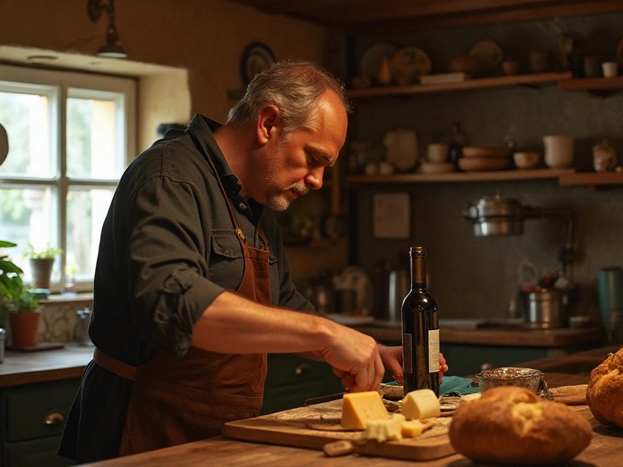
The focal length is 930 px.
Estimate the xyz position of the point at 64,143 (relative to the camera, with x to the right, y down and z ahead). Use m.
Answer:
(-1.13, -0.41, 4.26)

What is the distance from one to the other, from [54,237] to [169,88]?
909 mm

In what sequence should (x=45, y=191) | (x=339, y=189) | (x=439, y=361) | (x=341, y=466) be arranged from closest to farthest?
1. (x=341, y=466)
2. (x=439, y=361)
3. (x=45, y=191)
4. (x=339, y=189)

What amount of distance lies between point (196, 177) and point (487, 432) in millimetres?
847

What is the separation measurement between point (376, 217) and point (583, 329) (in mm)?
1451

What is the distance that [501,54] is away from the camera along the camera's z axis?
481 centimetres

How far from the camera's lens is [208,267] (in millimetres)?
2008

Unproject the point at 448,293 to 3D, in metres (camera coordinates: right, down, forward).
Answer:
(0.75, 0.33, 5.04)

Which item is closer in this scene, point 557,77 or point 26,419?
point 26,419

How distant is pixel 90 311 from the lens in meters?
4.11

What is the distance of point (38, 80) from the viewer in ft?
13.7

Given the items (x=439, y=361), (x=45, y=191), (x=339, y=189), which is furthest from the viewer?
(x=339, y=189)

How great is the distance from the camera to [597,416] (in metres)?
1.84

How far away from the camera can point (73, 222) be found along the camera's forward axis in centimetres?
438

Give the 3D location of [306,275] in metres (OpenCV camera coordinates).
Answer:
(-0.03, 0.23, 5.10)

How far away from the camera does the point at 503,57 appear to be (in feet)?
15.8

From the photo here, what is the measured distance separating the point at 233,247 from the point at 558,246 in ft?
9.81

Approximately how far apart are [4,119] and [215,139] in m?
2.23

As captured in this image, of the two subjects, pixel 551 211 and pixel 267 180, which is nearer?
pixel 267 180

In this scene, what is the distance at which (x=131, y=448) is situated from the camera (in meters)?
2.00

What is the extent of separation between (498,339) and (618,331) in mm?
615

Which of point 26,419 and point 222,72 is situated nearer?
point 26,419

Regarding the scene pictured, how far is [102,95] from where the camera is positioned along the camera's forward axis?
4475 millimetres
